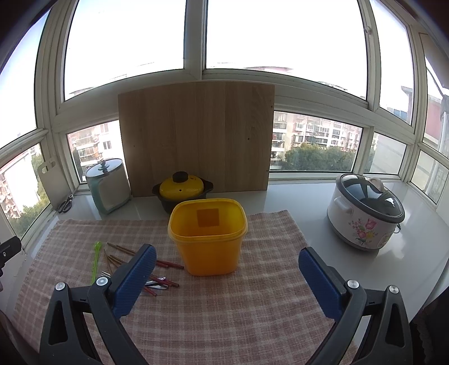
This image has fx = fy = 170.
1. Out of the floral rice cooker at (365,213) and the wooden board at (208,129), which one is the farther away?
wooden board
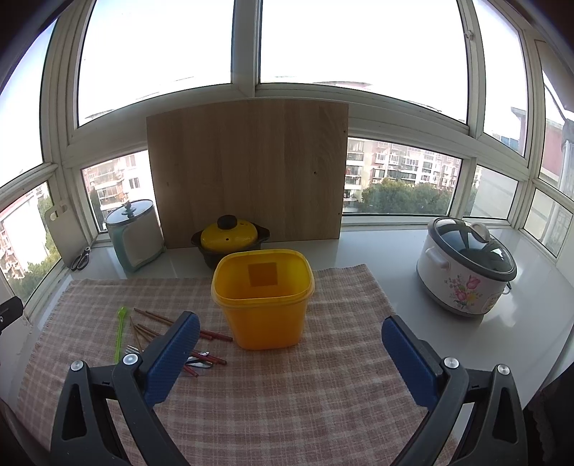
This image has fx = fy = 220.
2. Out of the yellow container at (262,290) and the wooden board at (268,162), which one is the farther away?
wooden board
